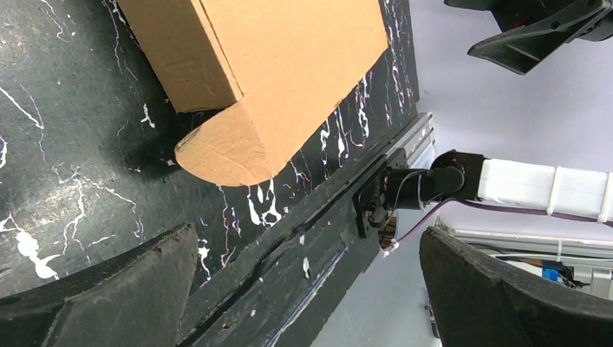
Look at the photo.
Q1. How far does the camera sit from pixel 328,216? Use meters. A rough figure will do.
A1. 0.46

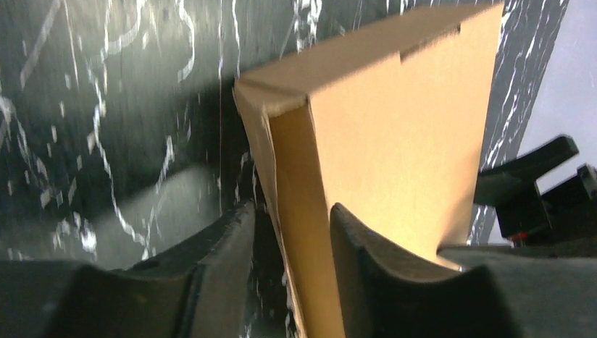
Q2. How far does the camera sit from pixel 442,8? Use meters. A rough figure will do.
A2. 0.22

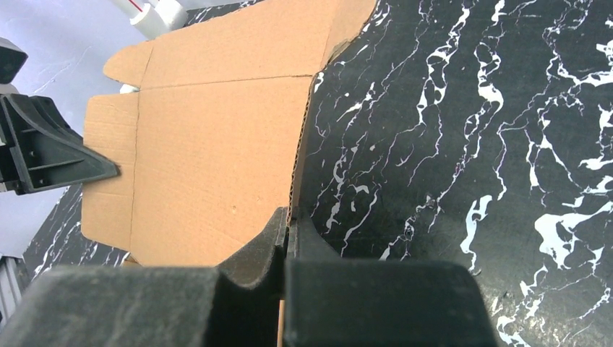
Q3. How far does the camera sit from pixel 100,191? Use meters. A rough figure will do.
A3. 0.34

